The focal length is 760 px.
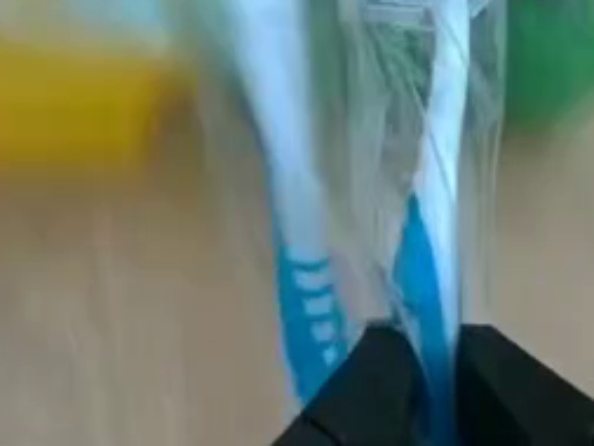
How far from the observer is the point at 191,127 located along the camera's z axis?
249 mm

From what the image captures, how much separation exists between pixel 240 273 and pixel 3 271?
0.066 meters

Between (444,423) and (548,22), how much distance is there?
0.163 m

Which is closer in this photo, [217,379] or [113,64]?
[113,64]

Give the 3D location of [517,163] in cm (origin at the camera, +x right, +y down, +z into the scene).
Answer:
(7.8, -2.1, 26.2)

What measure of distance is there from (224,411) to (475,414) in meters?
0.131

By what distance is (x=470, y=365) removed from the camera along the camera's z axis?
3.44 inches

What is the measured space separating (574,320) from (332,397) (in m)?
0.177

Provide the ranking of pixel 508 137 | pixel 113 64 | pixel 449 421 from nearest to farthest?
pixel 449 421 < pixel 113 64 < pixel 508 137

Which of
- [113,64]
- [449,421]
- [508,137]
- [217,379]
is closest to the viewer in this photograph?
[449,421]

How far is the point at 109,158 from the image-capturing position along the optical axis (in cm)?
22.5

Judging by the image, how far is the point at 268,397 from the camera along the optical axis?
0.685 feet

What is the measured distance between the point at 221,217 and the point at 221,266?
17mm

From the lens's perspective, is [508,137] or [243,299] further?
[508,137]

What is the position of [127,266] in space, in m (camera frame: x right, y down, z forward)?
(-0.048, 0.013, 0.222)

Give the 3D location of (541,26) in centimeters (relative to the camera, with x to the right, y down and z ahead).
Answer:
(7.2, -5.8, 21.7)

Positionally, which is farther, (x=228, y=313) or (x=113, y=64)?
(x=228, y=313)

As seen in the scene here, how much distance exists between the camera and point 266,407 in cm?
20.7

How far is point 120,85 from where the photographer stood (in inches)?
7.35

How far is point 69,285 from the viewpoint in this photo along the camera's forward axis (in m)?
0.217

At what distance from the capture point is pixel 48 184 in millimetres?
231

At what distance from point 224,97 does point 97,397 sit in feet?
0.350

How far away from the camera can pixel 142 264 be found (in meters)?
0.223
